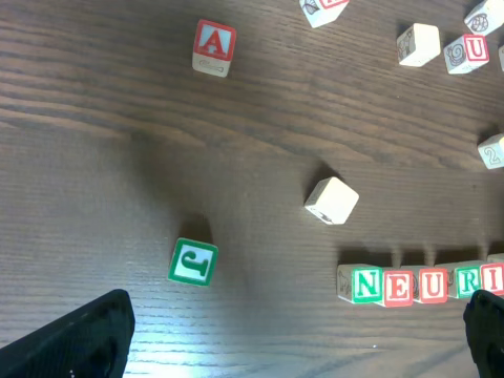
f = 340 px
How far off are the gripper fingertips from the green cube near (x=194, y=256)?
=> 0.170m.
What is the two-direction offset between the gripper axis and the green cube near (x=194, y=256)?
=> 0.073m left, 0.081m down.
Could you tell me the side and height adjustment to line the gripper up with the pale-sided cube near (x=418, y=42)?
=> 0.120m right, 0.055m up.
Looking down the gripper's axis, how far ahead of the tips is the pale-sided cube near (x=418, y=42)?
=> 0.293m.
